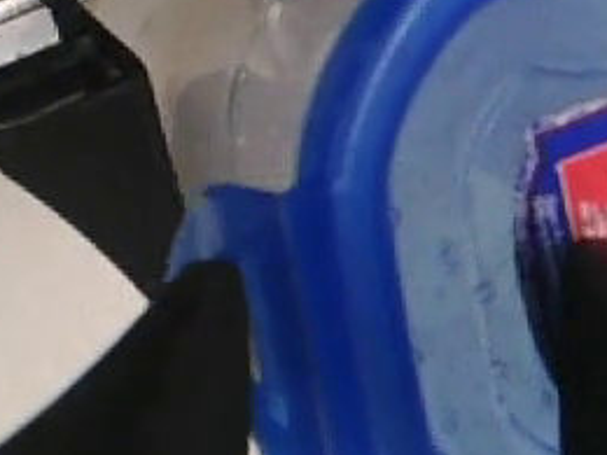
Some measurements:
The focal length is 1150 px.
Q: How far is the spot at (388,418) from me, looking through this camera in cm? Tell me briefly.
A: Maybe 11.4 centimetres.
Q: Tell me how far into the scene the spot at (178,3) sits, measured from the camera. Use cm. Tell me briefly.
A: Approximately 23.3 centimetres.
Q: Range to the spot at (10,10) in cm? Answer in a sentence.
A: It's 13.4 centimetres away.
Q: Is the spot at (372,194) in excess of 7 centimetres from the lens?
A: Yep
